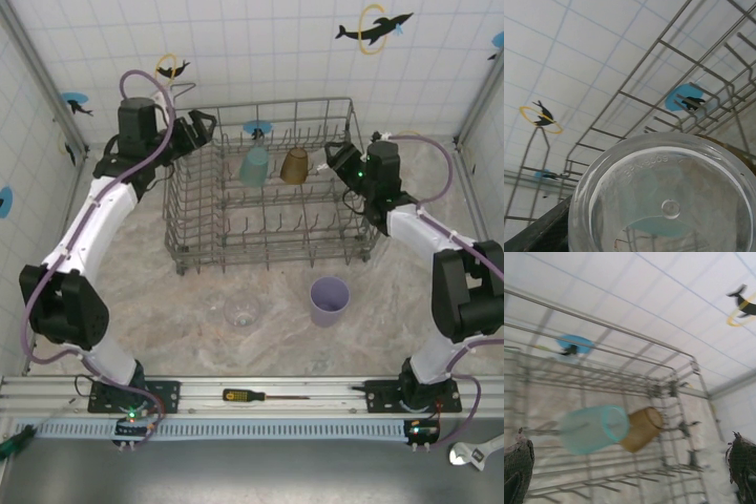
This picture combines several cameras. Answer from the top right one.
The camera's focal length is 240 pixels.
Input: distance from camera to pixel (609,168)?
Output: About 8.9 centimeters from the camera.
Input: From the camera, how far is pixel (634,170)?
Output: That's 8.9 centimeters.
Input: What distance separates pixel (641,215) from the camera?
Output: About 8.6 centimeters from the camera.
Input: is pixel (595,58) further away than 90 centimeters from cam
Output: no
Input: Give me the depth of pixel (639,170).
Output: Maybe 8.9 centimeters.
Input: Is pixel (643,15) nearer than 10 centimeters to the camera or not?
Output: no
